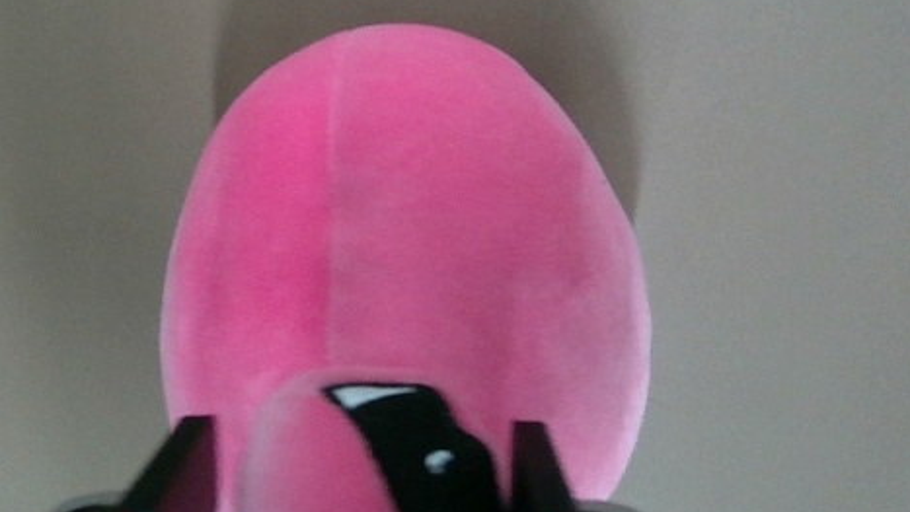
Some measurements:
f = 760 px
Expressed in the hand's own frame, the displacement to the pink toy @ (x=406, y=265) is 1.0 cm right, 5.0 cm up and 0.6 cm back.
